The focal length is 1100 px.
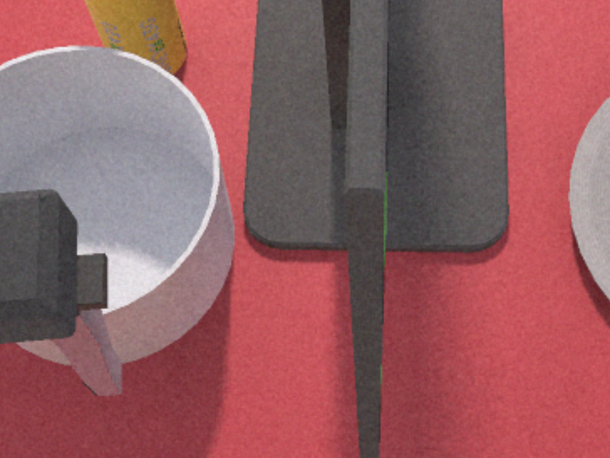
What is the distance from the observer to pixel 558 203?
70.4cm

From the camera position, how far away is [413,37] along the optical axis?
0.746m

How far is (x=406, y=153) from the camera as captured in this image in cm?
71.3

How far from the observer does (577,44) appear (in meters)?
0.749

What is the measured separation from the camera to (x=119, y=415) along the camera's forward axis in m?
0.668

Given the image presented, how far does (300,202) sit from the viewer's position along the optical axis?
70.4 centimetres

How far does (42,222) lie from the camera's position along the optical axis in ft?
1.088

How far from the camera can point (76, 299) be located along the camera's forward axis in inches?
13.71
